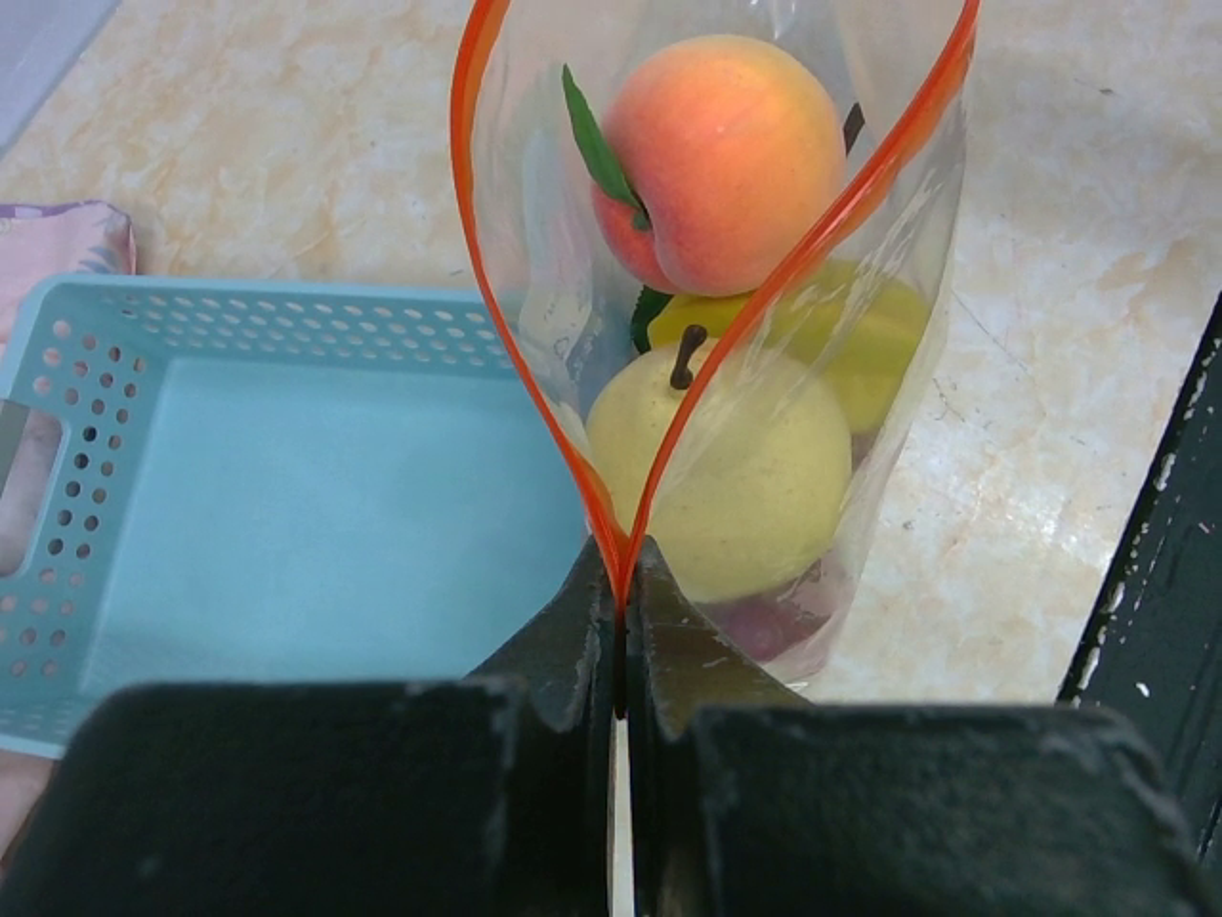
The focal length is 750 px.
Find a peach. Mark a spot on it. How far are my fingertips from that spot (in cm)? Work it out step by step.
Where the fingertips would meet: at (625, 556), depth ≈ 14.9 cm
Peach: at (722, 134), depth ≈ 18.9 cm
Ahead = object depth - fingertip depth = 18.9 - 14.9 = 4.0 cm
Right of the fingertips ≈ 2.5 cm
Down from the fingertips ≈ -10.2 cm
Straight-line distance = sqrt(ahead^2 + right^2 + down^2) = sqrt(4.0^2 + 2.5^2 + (-10.2)^2) = 11.2 cm
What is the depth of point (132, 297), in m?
0.359
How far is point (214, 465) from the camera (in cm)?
40.6
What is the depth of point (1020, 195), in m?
0.384
